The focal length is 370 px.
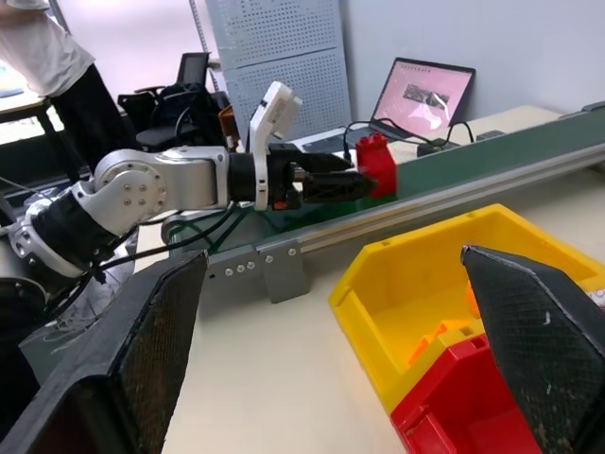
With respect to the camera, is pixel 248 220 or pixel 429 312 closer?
pixel 429 312

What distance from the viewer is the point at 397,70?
1.181 meters

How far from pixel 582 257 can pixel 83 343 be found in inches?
12.88

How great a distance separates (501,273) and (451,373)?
6.45 inches

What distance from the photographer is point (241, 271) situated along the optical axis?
366 millimetres

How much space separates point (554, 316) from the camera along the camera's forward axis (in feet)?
0.219

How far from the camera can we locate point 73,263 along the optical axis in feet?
1.074

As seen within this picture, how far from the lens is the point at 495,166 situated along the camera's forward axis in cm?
42.7

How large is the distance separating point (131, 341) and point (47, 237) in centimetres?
31.5

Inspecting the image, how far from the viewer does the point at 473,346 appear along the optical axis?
0.223 metres

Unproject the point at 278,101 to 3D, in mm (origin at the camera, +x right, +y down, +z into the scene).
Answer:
(-19, -119, 356)

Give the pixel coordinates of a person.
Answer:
(38, 57)

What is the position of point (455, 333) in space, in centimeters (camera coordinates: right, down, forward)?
(9.9, 6.7, 23.5)

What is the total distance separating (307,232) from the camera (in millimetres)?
379

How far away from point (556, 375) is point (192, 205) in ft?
1.115

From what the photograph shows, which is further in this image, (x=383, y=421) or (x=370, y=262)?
(x=370, y=262)

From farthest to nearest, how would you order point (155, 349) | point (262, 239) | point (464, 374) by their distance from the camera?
point (262, 239)
point (464, 374)
point (155, 349)

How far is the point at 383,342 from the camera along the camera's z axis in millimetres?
281
